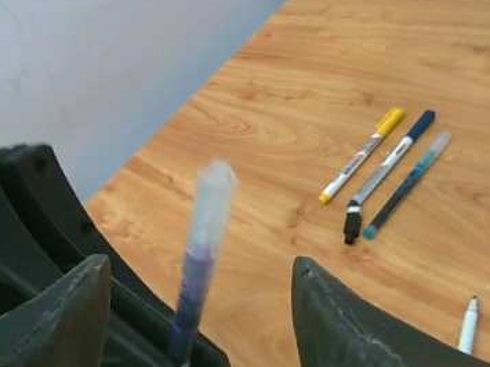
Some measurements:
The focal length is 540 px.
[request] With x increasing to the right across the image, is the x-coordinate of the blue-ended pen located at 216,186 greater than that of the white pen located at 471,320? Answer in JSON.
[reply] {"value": "no"}
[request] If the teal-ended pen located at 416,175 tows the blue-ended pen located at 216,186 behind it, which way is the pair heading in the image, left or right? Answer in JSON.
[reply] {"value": "right"}
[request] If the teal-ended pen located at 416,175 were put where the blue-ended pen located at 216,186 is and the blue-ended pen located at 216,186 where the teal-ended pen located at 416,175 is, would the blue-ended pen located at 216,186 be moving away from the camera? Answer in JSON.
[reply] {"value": "yes"}
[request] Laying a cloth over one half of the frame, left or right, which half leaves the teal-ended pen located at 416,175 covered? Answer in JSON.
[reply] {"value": "right"}
